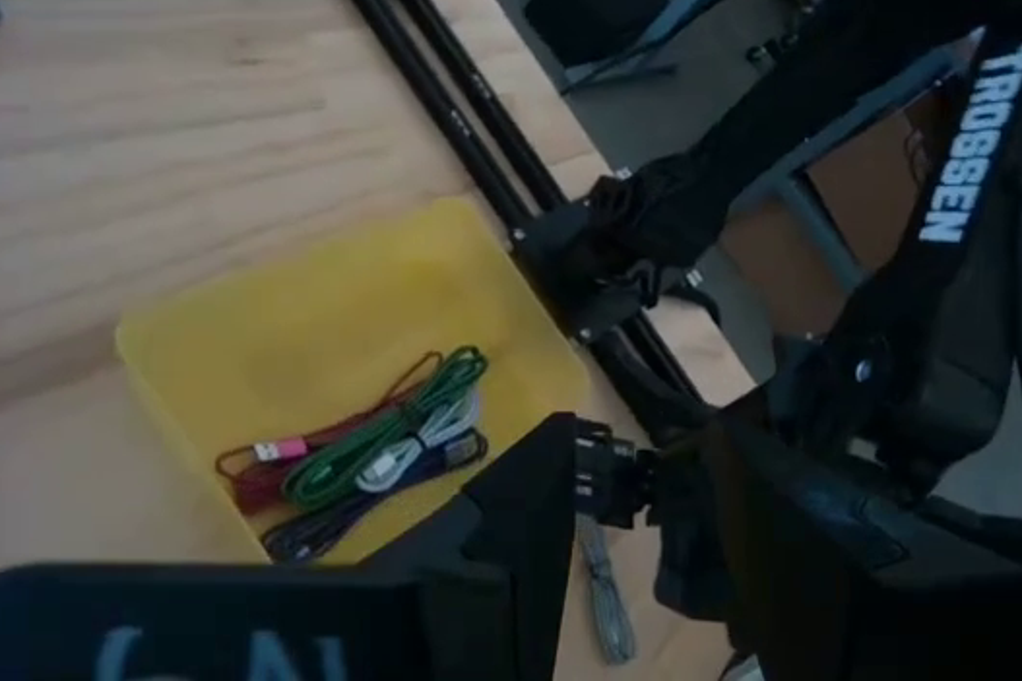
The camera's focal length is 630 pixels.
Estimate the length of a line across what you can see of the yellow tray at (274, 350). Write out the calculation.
Real span ≈ 29.7 cm
Edge pixels: (167, 440), (537, 300)
Span in pixels = √((537 − 167)² + (440 − 300)²) = 396 px
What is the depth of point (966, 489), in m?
2.74
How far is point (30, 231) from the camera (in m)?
0.36
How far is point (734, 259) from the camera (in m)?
2.32
